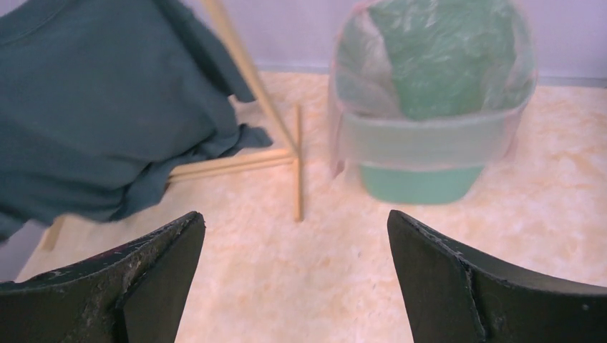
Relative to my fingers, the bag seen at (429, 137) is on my right.
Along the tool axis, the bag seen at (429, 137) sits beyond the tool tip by 0.166 m.
